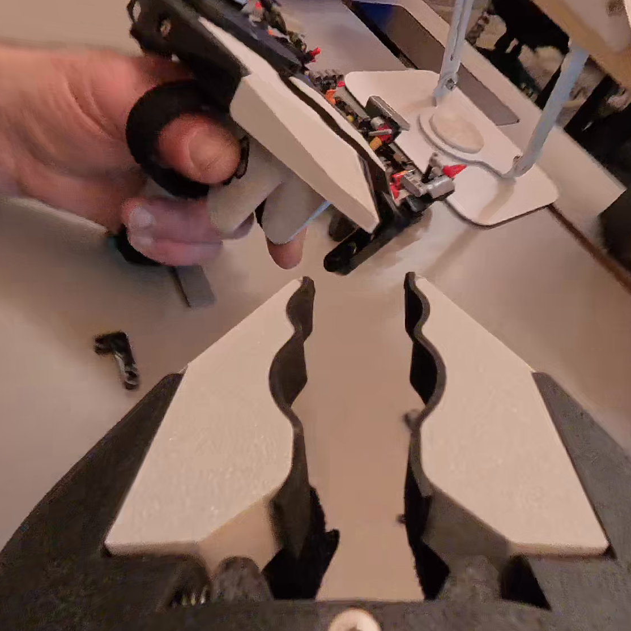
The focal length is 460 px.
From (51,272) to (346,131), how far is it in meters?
0.182

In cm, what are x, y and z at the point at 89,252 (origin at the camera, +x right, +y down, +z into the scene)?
(-12.7, -3.5, 27.7)

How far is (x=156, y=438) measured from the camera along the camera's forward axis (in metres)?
0.081

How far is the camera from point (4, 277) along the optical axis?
255 mm

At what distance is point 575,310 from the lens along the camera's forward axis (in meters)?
0.375

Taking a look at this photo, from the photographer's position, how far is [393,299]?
0.323 metres

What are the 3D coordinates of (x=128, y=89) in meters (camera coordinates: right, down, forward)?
(-0.070, -0.086, 0.185)

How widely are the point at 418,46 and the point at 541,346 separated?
45.2cm

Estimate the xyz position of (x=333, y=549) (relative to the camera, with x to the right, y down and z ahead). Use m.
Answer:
(0.010, 0.113, 0.218)

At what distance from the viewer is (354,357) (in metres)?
0.286

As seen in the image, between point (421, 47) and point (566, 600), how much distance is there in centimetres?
66.6

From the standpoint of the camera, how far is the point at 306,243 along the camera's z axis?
1.085ft

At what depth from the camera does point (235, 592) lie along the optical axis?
0.057 meters

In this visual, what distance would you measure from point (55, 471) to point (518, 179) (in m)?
0.466

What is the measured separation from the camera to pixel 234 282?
0.293m

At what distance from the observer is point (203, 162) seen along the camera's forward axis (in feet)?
0.555
